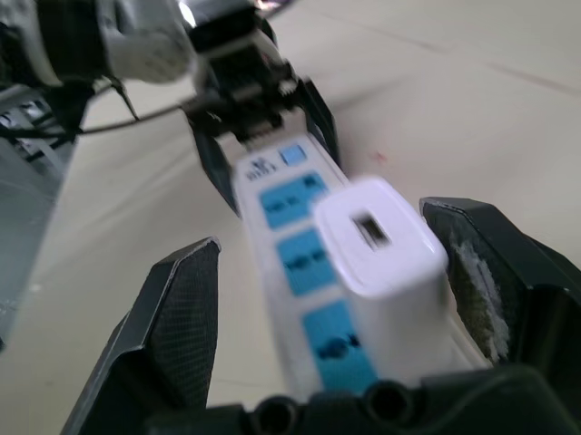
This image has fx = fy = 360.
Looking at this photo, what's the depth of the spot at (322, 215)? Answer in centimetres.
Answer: roughly 9.8 centimetres
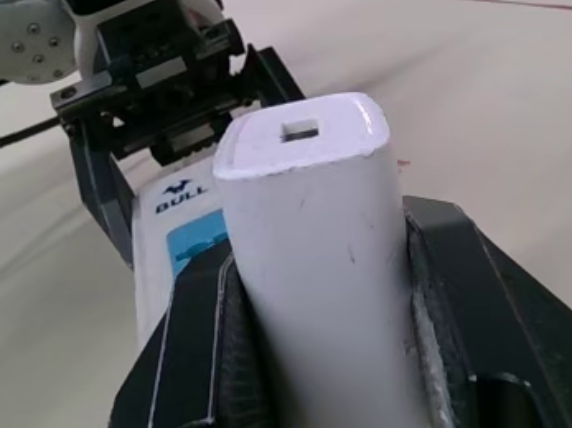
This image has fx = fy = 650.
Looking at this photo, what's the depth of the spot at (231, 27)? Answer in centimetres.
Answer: roughly 23.8 centimetres
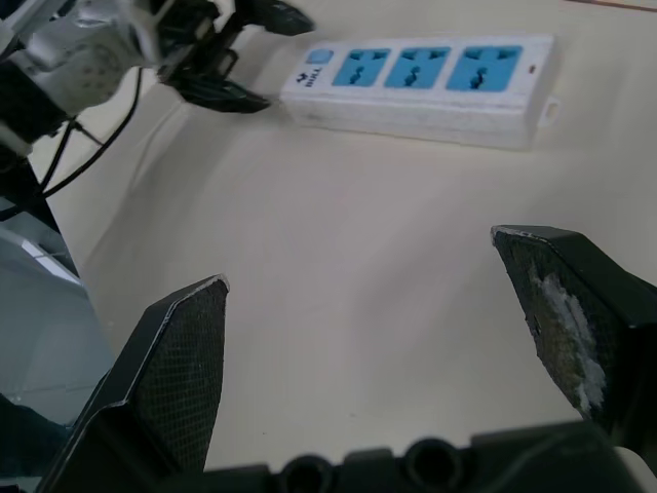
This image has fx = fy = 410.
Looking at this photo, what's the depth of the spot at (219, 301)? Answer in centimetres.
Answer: roughly 9.8 centimetres
